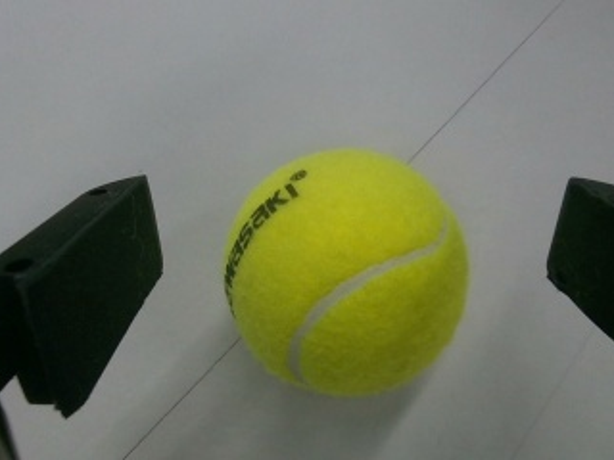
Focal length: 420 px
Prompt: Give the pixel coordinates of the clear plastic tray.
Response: I can't answer that: there isn't a clear plastic tray in the photo.

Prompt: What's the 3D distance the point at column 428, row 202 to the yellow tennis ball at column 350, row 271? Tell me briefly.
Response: About 1.1 inches apart.

